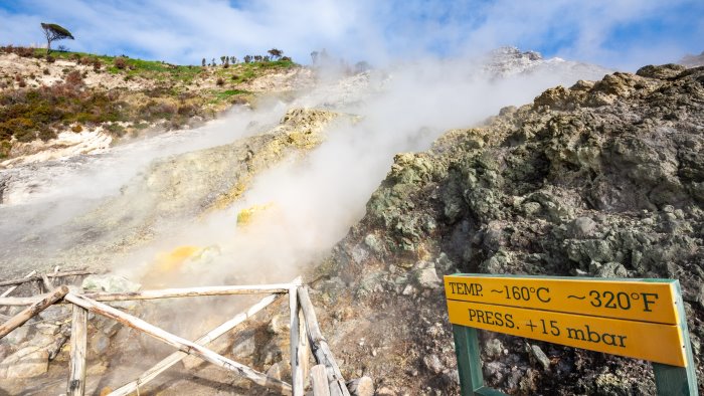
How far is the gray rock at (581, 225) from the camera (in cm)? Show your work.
Endpoints: (570, 227), (596, 227)
True size ~ 32.0 cm
Size in pixels = 596 - 570 = 26 px
Focal length ~ 340 px
Distance = focal length * true size / size in pixels = 340 * 32.0 / 26 = 418.5 cm
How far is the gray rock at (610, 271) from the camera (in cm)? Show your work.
Endpoints: (596, 274), (628, 274)
True size ~ 33.6 cm
Size in pixels = 628 - 596 = 32 px
Distance = focal length * true size / size in pixels = 340 * 33.6 / 32 = 357.0 cm
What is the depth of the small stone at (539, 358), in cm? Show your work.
Endpoints: (530, 345), (549, 368)
True size ~ 29.0 cm
Size in pixels = sqrt((549 - 530)**2 + (368 - 345)**2) = 30 px
Distance = focal length * true size / size in pixels = 340 * 29.0 / 30 = 328.7 cm
